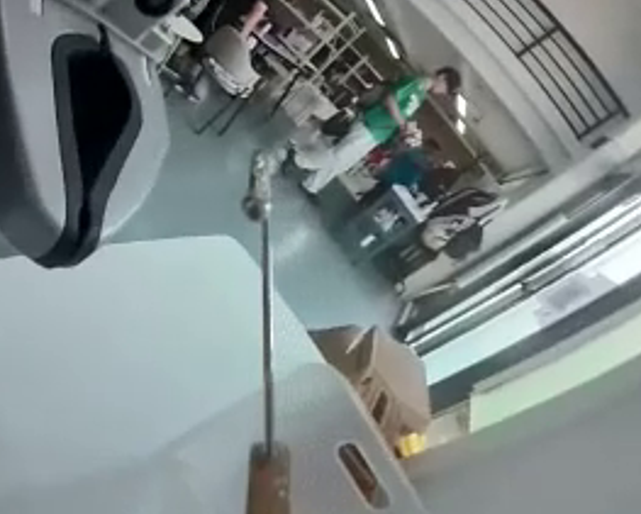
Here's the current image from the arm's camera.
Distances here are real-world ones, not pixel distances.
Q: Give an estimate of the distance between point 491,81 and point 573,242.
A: 2.86 metres.
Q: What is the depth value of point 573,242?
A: 2.50 metres.
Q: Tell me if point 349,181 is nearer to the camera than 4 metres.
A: No.
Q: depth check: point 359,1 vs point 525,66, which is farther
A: Point 359,1.
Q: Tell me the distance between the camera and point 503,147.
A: 4.84 metres.
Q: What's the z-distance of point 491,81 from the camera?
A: 4.45 metres.
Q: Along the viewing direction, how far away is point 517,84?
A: 4.35 metres.
